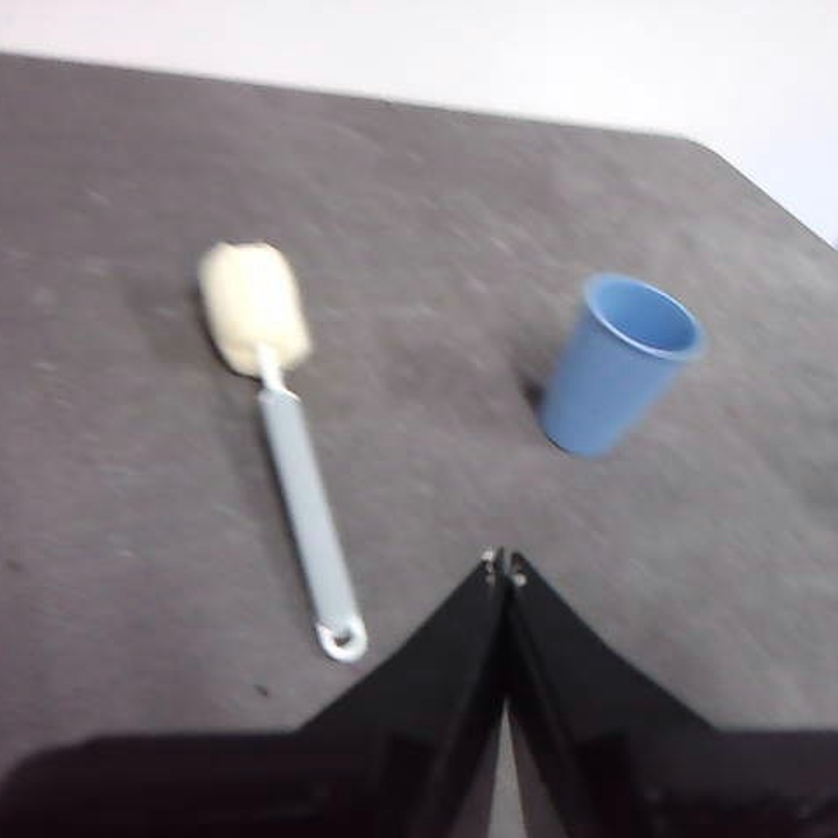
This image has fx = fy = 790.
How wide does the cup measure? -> approx. 73 millimeters
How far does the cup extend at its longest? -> approx. 125 millimeters
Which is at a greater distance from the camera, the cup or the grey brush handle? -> the cup
